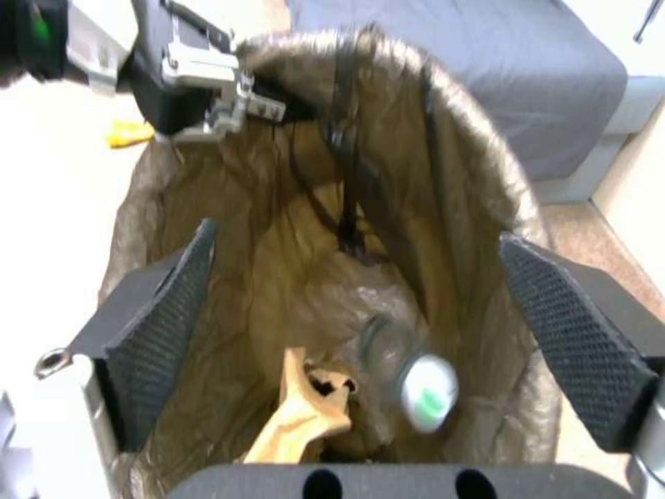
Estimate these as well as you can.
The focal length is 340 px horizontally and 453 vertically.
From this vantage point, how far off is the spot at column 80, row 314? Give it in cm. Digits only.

63.7

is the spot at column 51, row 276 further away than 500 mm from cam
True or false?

true

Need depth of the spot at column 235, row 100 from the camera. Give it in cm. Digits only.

21.5

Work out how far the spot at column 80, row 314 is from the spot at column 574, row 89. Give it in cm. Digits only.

98.6

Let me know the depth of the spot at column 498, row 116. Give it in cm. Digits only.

63.3

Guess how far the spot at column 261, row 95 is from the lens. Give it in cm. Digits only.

22.9

